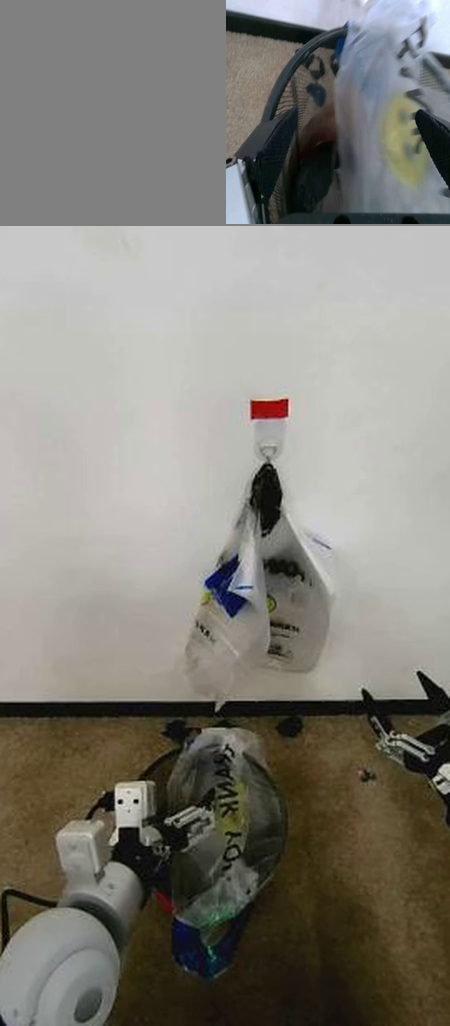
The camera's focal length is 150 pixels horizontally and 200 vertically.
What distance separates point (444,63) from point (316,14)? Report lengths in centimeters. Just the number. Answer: 55.6
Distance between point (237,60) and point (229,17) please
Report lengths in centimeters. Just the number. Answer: 8.5
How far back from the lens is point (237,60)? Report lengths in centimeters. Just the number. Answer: 40.3
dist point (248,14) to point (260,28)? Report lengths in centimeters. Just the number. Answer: 3.5
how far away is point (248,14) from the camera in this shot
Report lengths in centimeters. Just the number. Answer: 40.2
